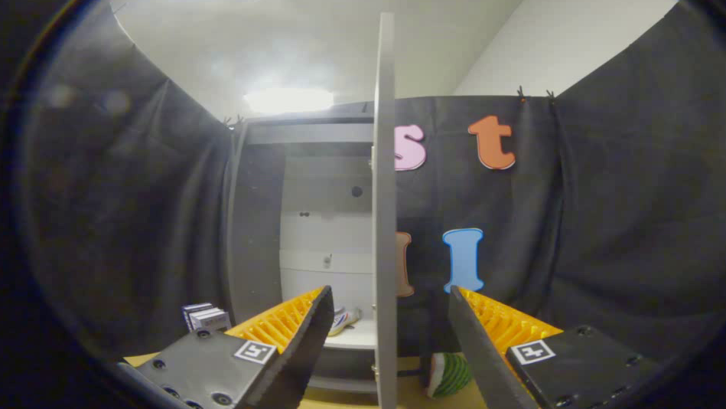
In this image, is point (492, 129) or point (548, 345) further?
point (492, 129)

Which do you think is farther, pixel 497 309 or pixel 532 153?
pixel 532 153

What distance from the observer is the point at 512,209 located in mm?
853

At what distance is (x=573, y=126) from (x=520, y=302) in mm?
875

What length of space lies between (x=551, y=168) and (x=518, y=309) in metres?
0.679

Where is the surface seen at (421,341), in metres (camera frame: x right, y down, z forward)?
(0.201, 0.624, 0.827)

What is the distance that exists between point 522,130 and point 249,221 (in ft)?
3.631

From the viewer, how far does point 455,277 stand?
0.870m

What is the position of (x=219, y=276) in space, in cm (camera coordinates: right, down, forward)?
(-66.9, 38.1, 96.8)

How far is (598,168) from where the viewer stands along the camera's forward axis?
0.593 metres

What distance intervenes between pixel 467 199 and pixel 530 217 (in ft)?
0.887

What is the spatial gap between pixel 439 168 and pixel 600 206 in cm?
65.8

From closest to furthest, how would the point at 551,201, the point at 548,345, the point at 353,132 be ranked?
the point at 548,345
the point at 353,132
the point at 551,201

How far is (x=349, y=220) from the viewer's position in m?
0.818

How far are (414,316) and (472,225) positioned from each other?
0.466 meters

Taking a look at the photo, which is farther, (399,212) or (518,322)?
(399,212)

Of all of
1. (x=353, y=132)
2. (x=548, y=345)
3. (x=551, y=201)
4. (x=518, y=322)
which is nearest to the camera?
(x=548, y=345)

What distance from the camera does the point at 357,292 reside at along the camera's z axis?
778 millimetres

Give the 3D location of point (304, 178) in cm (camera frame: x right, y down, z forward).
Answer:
(-20.3, -9.8, 84.7)

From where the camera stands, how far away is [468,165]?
927 millimetres

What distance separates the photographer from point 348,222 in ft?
2.684

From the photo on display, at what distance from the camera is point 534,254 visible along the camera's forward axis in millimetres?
777

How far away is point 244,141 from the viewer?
0.573 metres
